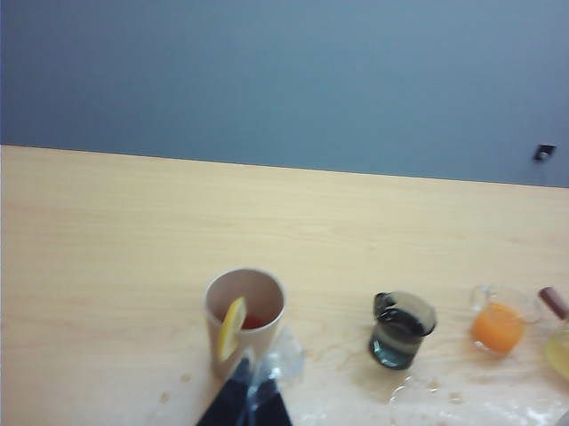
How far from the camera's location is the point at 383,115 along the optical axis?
1078 mm

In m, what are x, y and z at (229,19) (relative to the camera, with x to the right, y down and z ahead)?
(-0.137, -0.430, 0.892)

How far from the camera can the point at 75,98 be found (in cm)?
96.1

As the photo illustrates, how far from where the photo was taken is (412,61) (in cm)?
99.8

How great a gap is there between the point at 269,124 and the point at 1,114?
0.638 m

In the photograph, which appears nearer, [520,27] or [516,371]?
[516,371]

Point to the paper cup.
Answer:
[244, 311]

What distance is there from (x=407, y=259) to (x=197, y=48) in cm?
67.5

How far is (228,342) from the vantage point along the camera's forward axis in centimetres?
31.4

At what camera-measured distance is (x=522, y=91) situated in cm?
109.0

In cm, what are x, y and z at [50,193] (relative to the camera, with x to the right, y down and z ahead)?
(-35.5, -3.0, 59.6)

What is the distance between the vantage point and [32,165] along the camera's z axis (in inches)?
25.57

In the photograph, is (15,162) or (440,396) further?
(15,162)

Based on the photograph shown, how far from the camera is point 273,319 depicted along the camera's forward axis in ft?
1.261

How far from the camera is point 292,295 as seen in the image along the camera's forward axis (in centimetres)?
49.4

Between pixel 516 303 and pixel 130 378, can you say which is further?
pixel 516 303

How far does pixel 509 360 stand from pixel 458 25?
0.785 m

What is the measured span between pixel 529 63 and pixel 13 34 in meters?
1.215
